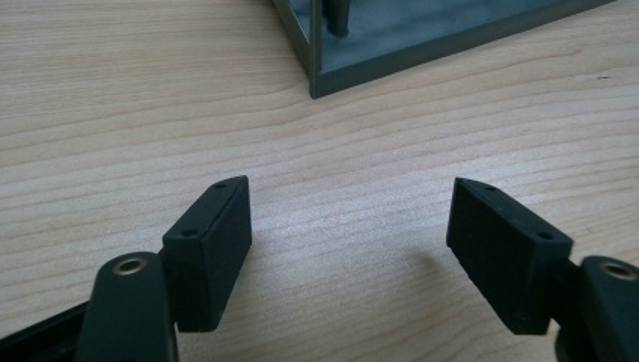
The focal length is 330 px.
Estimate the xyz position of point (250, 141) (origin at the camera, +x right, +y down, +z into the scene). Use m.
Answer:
(-0.027, -0.016, 0.130)

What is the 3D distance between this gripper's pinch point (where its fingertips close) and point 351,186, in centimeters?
1.1

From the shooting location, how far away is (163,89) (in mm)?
142

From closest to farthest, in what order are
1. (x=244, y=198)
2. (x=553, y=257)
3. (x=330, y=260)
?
(x=553, y=257) → (x=244, y=198) → (x=330, y=260)

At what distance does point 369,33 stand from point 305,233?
0.307 ft

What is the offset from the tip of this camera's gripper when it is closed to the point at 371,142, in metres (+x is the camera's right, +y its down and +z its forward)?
(0.011, -0.022, 0.021)

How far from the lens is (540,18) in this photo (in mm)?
178

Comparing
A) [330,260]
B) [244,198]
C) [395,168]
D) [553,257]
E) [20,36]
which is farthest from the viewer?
[20,36]

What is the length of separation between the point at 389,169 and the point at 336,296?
0.173 ft

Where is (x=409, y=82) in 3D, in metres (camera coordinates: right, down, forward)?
(0.043, -0.046, 0.154)

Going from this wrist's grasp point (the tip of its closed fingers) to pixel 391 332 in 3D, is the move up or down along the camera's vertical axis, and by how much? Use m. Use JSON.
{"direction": "down", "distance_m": 0.039}

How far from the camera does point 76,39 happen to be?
155 millimetres

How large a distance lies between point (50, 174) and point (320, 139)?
3.93 inches

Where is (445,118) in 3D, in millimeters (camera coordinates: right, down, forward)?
(56, -27, 143)

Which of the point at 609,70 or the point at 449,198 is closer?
the point at 449,198

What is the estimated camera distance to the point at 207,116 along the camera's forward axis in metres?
0.135

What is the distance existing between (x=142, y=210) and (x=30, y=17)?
0.133 metres

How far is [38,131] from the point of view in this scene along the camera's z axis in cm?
12.6

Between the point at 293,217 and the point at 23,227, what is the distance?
88 millimetres

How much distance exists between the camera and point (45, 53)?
0.149 m

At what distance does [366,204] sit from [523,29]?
146mm

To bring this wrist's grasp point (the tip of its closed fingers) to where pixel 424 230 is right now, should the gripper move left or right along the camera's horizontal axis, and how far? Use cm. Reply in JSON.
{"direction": "right", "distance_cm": 2.7}

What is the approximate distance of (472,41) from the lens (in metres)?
0.166

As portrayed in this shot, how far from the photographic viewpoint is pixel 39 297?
0.312 feet

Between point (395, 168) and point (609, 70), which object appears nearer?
point (395, 168)

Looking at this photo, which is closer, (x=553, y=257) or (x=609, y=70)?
(x=553, y=257)

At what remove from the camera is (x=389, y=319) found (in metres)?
0.099
